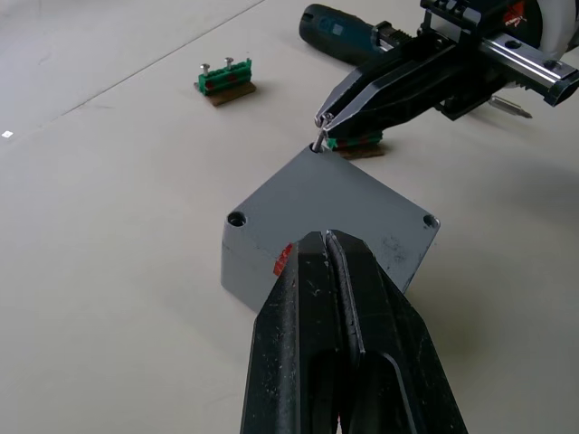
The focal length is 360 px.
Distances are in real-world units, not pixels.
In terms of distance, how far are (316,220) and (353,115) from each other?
2.18 inches

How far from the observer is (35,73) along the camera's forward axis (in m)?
0.264

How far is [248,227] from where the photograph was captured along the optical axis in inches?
5.83

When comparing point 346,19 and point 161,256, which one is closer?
point 161,256

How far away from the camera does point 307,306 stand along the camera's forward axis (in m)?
0.064

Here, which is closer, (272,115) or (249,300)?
(249,300)

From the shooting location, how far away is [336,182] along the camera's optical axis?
16.8 cm

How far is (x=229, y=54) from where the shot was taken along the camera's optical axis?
1.064ft

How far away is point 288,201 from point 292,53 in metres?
0.239

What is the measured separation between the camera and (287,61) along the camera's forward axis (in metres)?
0.335

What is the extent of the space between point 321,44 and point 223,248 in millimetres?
263

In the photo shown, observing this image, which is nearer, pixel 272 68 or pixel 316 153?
pixel 316 153

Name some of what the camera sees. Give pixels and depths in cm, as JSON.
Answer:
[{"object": "flat grey lid", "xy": [336, 207], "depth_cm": 16.0}]

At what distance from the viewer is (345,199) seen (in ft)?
0.537

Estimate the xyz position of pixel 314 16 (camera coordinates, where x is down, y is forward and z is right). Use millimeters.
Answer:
(-188, 333, 23)

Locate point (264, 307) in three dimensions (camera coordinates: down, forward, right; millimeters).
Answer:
(17, 68, -5)

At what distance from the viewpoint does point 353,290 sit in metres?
0.067

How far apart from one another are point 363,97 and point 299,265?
11.8 cm
